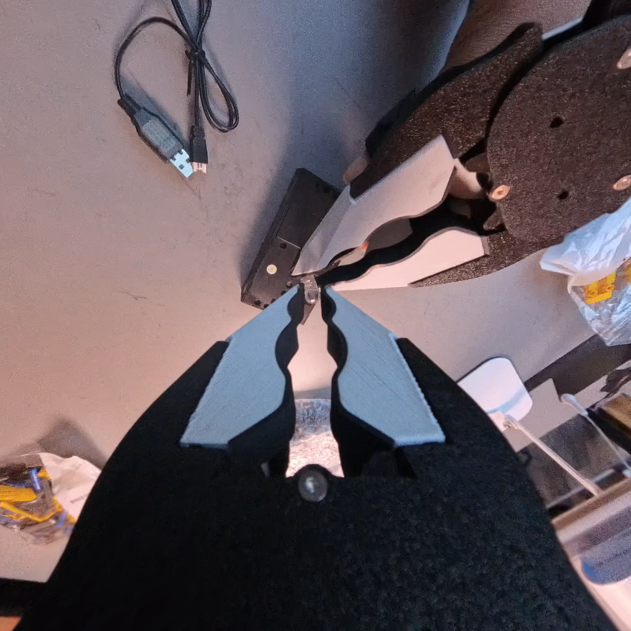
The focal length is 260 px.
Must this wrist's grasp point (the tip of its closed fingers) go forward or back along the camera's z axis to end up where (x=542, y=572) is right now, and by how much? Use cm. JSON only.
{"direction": "back", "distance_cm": 10.8}

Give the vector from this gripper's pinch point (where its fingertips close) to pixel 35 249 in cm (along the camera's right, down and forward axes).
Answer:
(-19.0, -3.0, 2.7)

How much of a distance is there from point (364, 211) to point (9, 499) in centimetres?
40.6

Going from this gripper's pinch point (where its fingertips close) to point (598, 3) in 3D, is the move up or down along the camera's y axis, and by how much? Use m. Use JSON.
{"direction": "up", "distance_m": 0.080}

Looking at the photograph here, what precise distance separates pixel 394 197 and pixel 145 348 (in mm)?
230

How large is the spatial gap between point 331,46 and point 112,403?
331 millimetres

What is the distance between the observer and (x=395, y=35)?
0.168 meters

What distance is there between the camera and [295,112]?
175 millimetres

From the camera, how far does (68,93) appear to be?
0.488 feet

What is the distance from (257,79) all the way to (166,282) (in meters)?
0.152

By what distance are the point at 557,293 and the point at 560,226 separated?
257mm

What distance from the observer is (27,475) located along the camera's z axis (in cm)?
25.1

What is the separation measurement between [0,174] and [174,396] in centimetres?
20.2

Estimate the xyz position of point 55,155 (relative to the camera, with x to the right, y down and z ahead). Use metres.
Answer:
(-0.157, -0.097, 0.160)

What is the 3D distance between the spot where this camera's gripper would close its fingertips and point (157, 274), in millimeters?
133

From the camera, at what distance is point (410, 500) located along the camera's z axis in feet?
0.163

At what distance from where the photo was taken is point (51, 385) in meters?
0.226

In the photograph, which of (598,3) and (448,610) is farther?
(598,3)

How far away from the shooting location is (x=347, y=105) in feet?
0.590

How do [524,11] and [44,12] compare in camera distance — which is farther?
[44,12]

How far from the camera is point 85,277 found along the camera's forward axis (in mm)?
194

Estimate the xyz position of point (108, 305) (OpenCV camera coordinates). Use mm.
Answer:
(-162, -8, 207)

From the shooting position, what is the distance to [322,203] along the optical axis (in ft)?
0.601

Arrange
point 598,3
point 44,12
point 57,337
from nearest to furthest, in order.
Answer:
1. point 598,3
2. point 44,12
3. point 57,337

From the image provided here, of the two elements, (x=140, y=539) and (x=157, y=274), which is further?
(x=157, y=274)

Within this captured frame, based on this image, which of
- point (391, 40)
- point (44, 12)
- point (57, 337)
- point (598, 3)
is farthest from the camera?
point (57, 337)

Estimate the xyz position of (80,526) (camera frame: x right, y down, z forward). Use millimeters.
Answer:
(-44, 39, 49)
